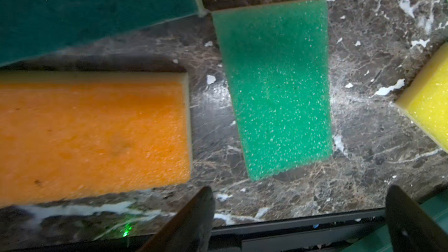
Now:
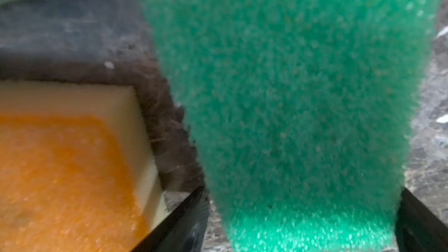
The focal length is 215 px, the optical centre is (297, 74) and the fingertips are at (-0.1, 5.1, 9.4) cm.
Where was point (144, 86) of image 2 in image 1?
[192, 72]
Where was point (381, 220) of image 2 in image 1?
[324, 140]
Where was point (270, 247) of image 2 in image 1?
[267, 161]
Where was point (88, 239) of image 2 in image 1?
[159, 162]
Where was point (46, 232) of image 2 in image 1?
[137, 157]
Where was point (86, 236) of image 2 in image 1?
[159, 159]
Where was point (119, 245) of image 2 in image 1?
[176, 164]
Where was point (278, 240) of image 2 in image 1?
[271, 156]
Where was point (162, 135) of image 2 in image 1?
[197, 103]
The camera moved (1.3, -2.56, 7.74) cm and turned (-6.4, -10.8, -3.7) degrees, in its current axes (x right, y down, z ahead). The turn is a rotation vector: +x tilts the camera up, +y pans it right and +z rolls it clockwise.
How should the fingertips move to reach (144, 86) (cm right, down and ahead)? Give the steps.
In image 1: (192, 72)
Lens distortion: small
Without the rotation = (192, 72) rotated by (6.4, 10.8, 3.7) degrees = (239, 44)
Shift in x = 239 − 144 = 95 px
Pixels from centre = 239 − 297 = -58 px
Depth = (focal length × move right − pixels from centre × move ahead) / shift = (215 × 1.3 − (-58) × 7.74) / 95 = (279.5 − (-448.92)) / 95 = 728.42 / 95 = 7.7 cm
Right of the camera = (x − centre x) × depth / focal length = (144 − 297) × 7.7 / 215 = -5.5 cm
Down from the camera = (y − centre y) × depth / focal length = (86 − 74) × 7.7 / 215 = 0.4 cm
Offset = (right, down, depth) − fingertips = (-5.5, 0.4, 7.7) − (-0.1, 5.1, 9.4) = (-5.4, -4.7, -1.7) cm
Between the fingers? no
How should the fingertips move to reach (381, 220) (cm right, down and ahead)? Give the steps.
In image 1: (324, 140)
Lens distortion: small
Without the rotation = (324, 140) rotated by (6.4, 10.8, 3.7) degrees = (362, 119)
Shift in y = 119 − 220 = -101 px
Pixels from centre = 119 − 74 = 45 px
Depth = (focal length × move down − pixels from centre × move ahead) / shift = (215 × (-2.56) − 45 × 7.74) / (-101) = (-550.4 − 348.3) / (-101) = -898.7 / (-101) = 8.9 cm
Right of the camera ≈ 3.5 cm
Down from the camera ≈ 5.6 cm
Offset = (right, down, depth) − fingertips = (3.5, 5.6, 8.9) − (-0.1, 5.1, 9.4) = (3.6, 0.5, -0.5) cm
Between the fingers? maybe
